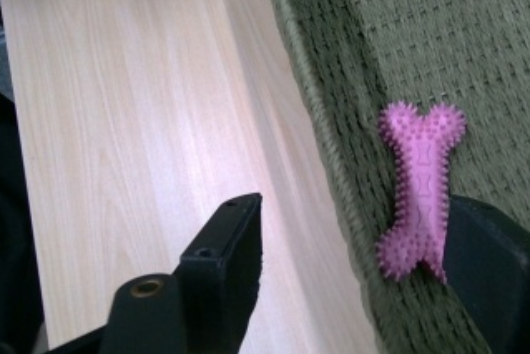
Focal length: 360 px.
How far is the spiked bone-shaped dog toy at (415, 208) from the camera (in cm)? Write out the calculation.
True size ≈ 9.8 cm
Endpoints: (412, 267), (422, 116)
Size in pixels = √((422 − 412)² + (267 − 116)²) = 151 px
Distance = focal length × true size ÷ size in pixels = 360 × 9.8 ÷ 151 = 23.4 cm
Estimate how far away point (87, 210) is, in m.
0.289
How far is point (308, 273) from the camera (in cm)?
25.9
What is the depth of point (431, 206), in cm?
22.8
